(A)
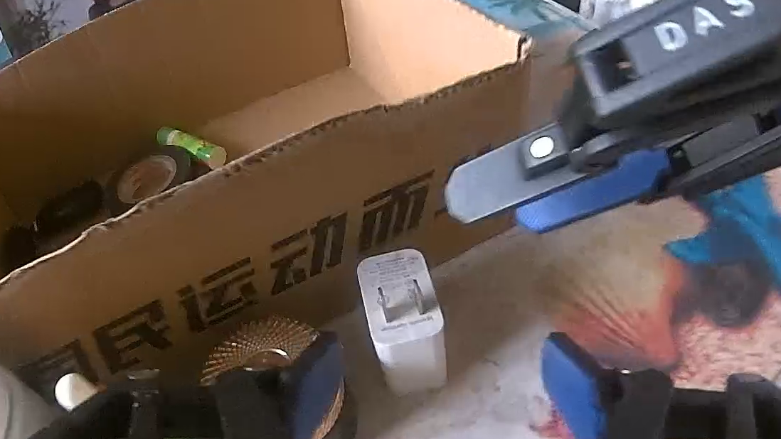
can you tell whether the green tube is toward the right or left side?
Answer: Left
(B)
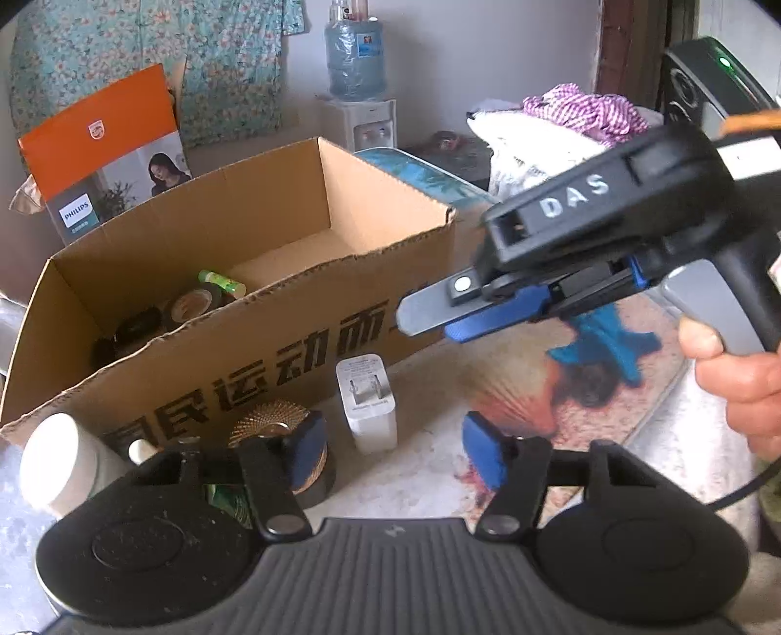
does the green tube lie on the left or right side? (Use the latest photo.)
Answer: Left
